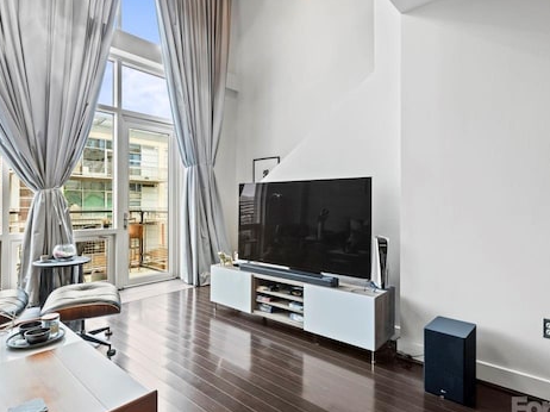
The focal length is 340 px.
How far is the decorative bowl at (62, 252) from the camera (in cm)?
328.1
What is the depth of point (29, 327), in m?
1.92
